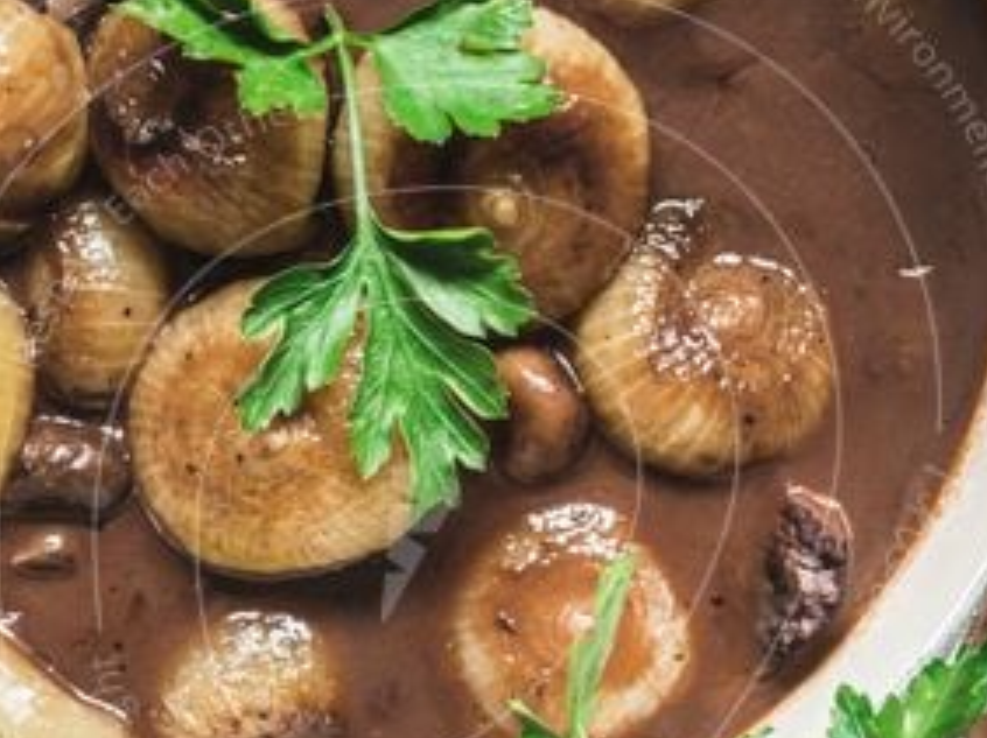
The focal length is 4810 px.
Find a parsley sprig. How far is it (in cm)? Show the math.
Position in the image: (379, 260)
Edges: (337, 15), (435, 505)
Span in pixels = sqrt((435 - 337)^2 + (505 - 15)^2) = 500 px
Real span ≈ 8.3 cm
Depth = focal length * real span / span in pixels = 4810 * 8.3 / 500 = 79.8 cm
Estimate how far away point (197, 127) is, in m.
0.822
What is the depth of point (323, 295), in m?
0.804
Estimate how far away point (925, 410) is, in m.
0.849
